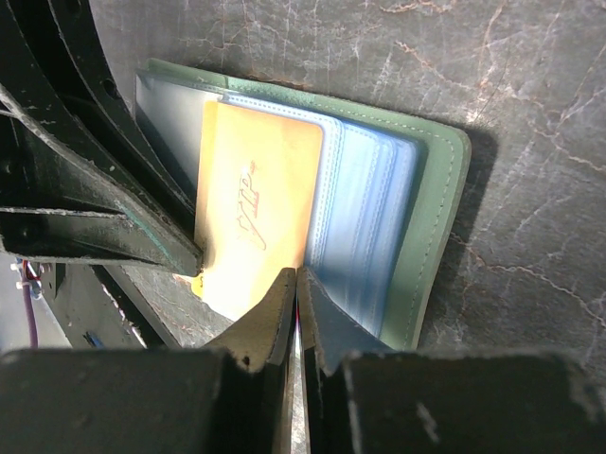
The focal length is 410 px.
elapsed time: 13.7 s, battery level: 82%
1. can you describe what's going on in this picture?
a green wallet-like holder with a light blue stitched inside lies open on a dark grey, veined surface, with an orange-tan card in it. black gripper parts reach in from the bottom of the view, and a black mechanical structure fills the left side.
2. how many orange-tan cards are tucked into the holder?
there's one orange-tan card in it.
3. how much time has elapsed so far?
13.7 seconds have elapsed.
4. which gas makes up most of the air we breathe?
nitrogen
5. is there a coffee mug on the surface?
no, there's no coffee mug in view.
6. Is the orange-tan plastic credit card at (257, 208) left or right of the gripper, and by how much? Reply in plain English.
0.015m to the left, more or less.
